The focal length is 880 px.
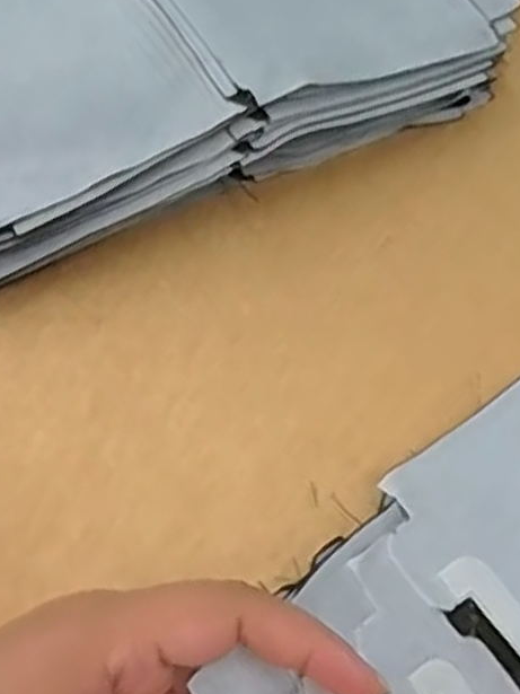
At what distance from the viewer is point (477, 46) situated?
0.39 m

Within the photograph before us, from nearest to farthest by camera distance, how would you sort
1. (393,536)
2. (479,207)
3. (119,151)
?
1. (393,536)
2. (119,151)
3. (479,207)

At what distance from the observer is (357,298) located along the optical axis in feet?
1.21

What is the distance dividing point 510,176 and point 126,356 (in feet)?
0.64

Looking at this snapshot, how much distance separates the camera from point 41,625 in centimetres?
22.9

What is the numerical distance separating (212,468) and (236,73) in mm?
155

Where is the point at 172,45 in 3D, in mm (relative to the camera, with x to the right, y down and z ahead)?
(-37, -124, 358)

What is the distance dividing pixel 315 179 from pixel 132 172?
0.09 meters

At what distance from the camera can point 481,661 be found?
28.4cm

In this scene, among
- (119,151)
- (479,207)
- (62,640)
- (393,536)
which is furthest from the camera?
(479,207)

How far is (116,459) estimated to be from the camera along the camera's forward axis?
12.59 inches

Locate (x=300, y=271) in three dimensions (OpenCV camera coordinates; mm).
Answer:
(16, -32, 370)

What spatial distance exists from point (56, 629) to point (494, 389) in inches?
7.76

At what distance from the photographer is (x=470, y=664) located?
0.923 feet

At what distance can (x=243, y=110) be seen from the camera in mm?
345

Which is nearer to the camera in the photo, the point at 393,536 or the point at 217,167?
the point at 393,536

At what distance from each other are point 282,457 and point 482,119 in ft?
0.65

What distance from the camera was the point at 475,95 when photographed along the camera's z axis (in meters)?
0.42

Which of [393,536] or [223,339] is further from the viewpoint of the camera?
[223,339]

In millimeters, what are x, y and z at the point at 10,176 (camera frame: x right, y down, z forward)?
(-97, -66, 330)

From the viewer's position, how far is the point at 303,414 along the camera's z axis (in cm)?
33.9

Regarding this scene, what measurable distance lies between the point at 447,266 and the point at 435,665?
16.9 cm

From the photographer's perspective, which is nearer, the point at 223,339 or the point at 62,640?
the point at 62,640
